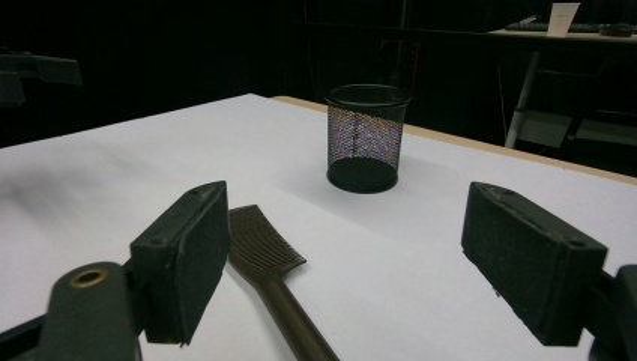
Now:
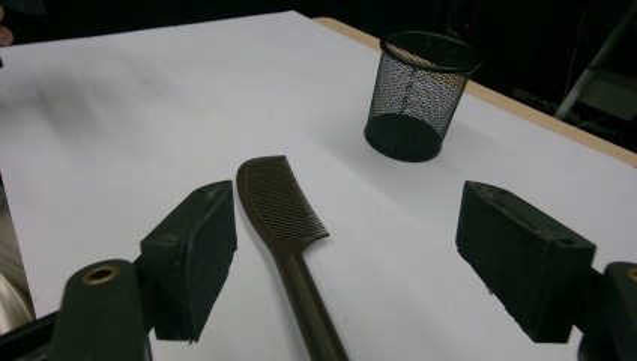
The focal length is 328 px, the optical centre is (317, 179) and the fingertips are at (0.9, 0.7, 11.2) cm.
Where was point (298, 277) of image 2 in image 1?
[281, 299]
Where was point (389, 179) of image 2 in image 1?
[356, 210]
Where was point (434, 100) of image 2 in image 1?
[381, 140]
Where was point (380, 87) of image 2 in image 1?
[333, 137]
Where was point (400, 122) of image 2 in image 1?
[356, 162]
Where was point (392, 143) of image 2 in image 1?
[353, 180]
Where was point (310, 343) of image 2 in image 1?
[299, 352]
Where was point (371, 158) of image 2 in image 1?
[336, 195]
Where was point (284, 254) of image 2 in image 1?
[265, 281]
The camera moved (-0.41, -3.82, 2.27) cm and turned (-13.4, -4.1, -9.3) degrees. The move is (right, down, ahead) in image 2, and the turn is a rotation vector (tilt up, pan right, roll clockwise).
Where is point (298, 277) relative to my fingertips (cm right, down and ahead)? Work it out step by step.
In image 1: (281, 299)
Lens distortion: small
With the camera's turn undone = (281, 299) rotated by (13.4, 4.1, 9.3) degrees = (294, 212)
Disparity in y = 212 - 277 = -65 px
Pixels from centre = 212 - 179 = 33 px
Depth = (focal length * move down - pixels from centre * move ahead) / disparity = (328 * (-3.82) - 33 * 2.27) / (-65) = (-1252.96 - 74.91) / (-65) = -1327.87 / (-65) = 20.4 cm
Right of the camera = (x - centre x) * depth / focal length = (298 - 317) * 20.4 / 328 = -1.2 cm
Down from the camera = (y - centre y) * depth / focal length = (277 - 179) * 20.4 / 328 = 6.1 cm
From the fingertips = (right, down, depth) - fingertips = (-1.2, 6.1, 20.4) - (0.9, 0.7, 11.2) = (-2.1, 5.4, 9.2) cm
Between the fingers? no
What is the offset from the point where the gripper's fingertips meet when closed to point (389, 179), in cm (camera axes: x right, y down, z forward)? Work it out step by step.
In image 1: (356, 210)
Lens distortion: small
With the camera's turn undone = (356, 210) rotated by (13.4, 4.1, 9.3) degrees = (381, 141)
Disparity in y = 141 - 179 = -38 px
Pixels from centre = 141 - 179 = -38 px
Depth = (focal length * move down - pixels from centre * move ahead) / disparity = (328 * (-3.82) - (-38) * 2.27) / (-38) = (-1252.96 - (-86.26)) / (-38) = -1166.7 / (-38) = 30.7 cm
Right of the camera = (x - centre x) * depth / focal length = (389 - 317) * 30.7 / 328 = 6.7 cm
Down from the camera = (y - centre y) * depth / focal length = (179 - 179) * 30.7 / 328 = 0.0 cm
From the fingertips = (right, down, depth) - fingertips = (6.7, 0.0, 30.7) - (0.9, 0.7, 11.2) = (5.8, -0.7, 19.5) cm
Between the fingers? no
